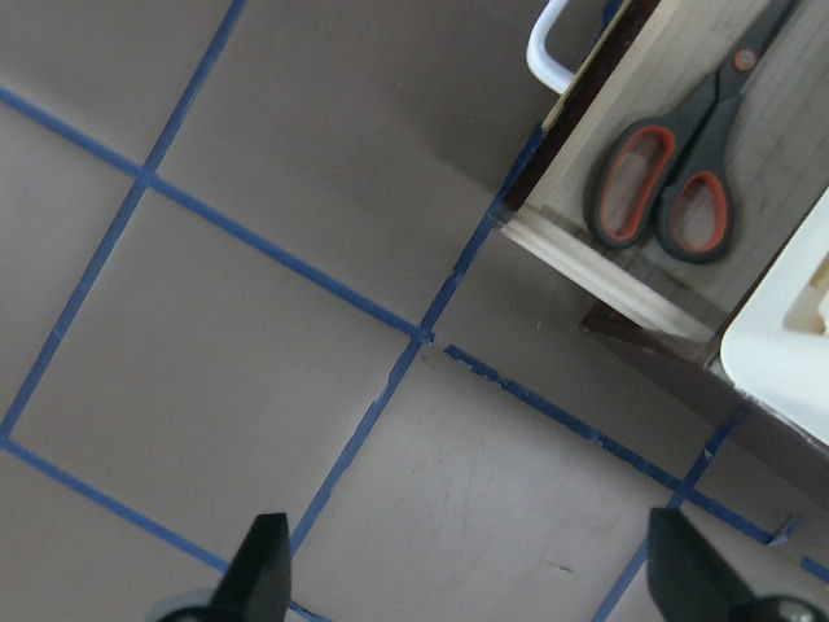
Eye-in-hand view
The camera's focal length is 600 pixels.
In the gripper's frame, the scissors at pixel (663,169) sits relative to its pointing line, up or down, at 12.0 centimetres up.
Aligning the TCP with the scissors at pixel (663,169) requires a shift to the right.
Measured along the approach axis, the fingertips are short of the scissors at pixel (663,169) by 19.9 centimetres.
